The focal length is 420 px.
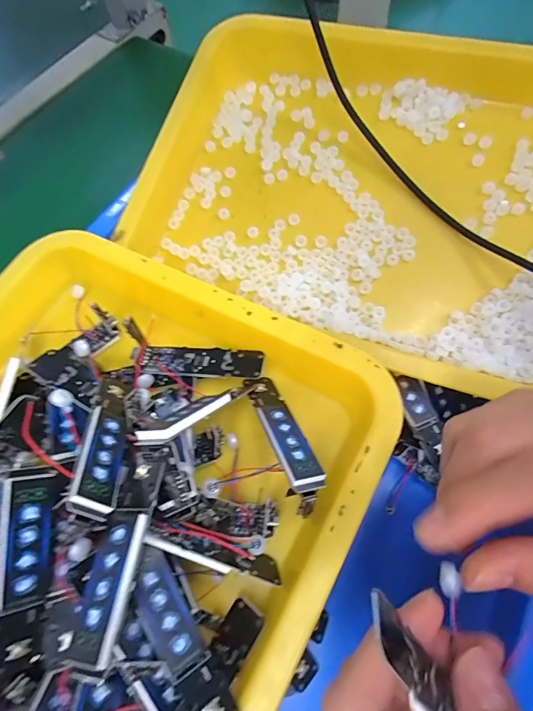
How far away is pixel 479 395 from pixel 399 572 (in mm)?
127

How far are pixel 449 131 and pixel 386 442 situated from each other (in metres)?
0.261

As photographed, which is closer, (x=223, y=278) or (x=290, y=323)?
(x=290, y=323)

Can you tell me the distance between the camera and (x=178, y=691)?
0.163 m

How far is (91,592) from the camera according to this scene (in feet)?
0.499

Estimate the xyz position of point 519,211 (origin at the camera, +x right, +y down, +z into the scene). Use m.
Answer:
(0.183, -0.104, 0.300)

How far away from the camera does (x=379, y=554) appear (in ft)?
0.910

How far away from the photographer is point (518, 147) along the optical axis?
309 mm

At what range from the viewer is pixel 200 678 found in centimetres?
16.6

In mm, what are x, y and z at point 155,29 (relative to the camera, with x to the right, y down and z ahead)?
(-156, -461, 594)

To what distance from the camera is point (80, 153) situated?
52.7 centimetres

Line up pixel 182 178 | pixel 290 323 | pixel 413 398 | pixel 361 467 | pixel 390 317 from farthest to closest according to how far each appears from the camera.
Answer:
pixel 182 178, pixel 390 317, pixel 413 398, pixel 290 323, pixel 361 467

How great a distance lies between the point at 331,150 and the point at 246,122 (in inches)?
3.08

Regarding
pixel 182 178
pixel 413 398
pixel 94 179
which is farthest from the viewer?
pixel 94 179

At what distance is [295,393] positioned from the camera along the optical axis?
248 millimetres

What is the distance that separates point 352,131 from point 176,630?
342mm

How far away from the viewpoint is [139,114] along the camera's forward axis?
0.538 meters

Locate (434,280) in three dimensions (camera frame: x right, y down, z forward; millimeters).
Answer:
(119, -53, 294)

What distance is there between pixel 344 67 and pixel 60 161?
14.35 inches

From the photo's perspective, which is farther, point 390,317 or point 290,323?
point 390,317

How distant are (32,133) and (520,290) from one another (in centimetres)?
53.8

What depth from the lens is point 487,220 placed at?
0.302m

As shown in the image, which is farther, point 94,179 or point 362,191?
point 94,179
